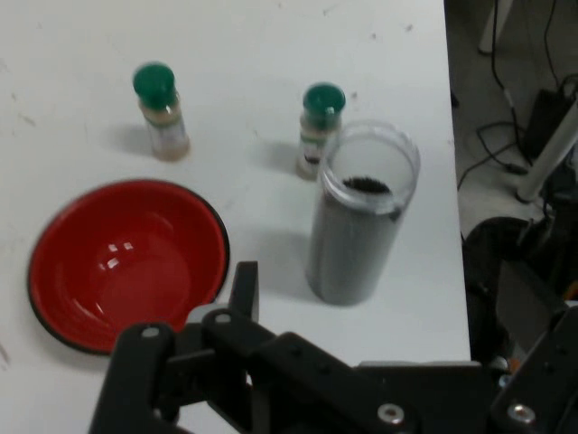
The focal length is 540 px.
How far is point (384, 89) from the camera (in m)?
0.612
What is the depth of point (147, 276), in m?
0.482
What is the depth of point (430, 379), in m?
0.114
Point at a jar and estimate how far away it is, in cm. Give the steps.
Position in the image: (153, 81)
Edges: (144, 116), (180, 107)
Size in pixels = √((180 − 144)² + (116 − 107)²) = 37 px
True size ≈ 3.3 cm
Depth = focal length × true size / size in pixels = 540 × 3.3 / 37 = 48.2 cm
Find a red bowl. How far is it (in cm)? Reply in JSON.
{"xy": [135, 252], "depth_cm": 48.9}
